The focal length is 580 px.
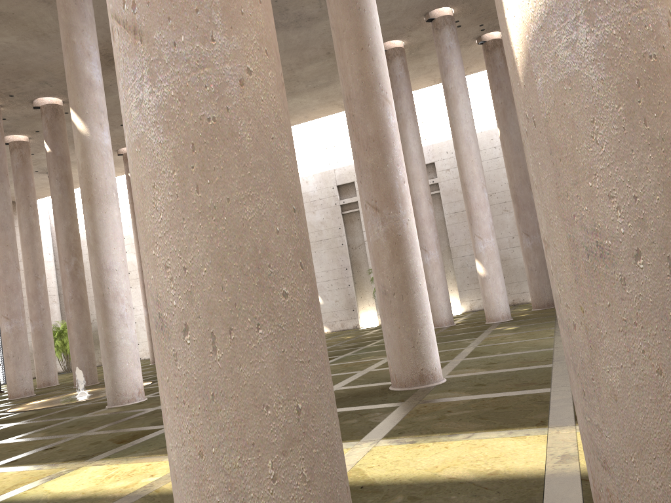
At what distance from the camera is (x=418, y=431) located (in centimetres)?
599

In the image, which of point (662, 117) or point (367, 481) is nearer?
point (662, 117)

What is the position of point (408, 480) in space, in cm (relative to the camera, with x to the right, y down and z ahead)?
(57, 178, 451)

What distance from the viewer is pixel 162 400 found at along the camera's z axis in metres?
2.55

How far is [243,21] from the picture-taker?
2.61 meters

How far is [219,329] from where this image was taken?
2.39 m

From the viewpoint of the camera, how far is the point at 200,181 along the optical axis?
2441mm

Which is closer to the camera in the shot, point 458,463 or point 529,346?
point 458,463

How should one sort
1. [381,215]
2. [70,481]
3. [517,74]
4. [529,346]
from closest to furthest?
[517,74] < [70,481] < [381,215] < [529,346]

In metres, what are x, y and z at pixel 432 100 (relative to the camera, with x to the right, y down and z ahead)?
(4.71, -7.31, 28.11)

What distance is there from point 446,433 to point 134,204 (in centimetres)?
420

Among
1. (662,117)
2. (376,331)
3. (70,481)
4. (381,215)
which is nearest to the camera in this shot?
(662,117)

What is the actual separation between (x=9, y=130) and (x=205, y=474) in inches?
1000

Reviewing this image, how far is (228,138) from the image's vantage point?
2480 millimetres

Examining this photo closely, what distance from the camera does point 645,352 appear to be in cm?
253

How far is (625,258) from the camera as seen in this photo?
2.57 m

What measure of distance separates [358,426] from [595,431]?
14.0ft

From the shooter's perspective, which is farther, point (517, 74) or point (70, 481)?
point (70, 481)

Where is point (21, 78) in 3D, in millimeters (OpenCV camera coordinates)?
(-10459, -5760, 19384)

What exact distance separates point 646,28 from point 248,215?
1969 mm

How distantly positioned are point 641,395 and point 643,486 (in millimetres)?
403

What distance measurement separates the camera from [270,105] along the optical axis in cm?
265

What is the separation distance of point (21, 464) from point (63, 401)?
882 centimetres
